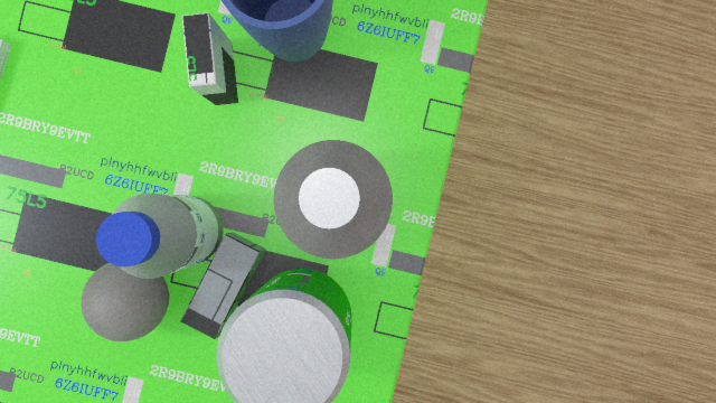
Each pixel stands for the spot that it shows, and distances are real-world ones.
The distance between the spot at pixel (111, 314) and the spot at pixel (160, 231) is 8 cm.
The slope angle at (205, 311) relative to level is 0°.
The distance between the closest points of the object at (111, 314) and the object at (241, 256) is 1 cm.
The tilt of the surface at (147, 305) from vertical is 39°.
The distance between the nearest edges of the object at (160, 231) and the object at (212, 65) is 7 cm.
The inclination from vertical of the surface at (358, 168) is 37°.
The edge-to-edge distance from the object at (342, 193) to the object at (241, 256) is 3 cm.
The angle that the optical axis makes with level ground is 90°.
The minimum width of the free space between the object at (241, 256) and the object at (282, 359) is 1 cm.
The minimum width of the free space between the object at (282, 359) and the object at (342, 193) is 2 cm.
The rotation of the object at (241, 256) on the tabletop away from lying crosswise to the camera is 63°.
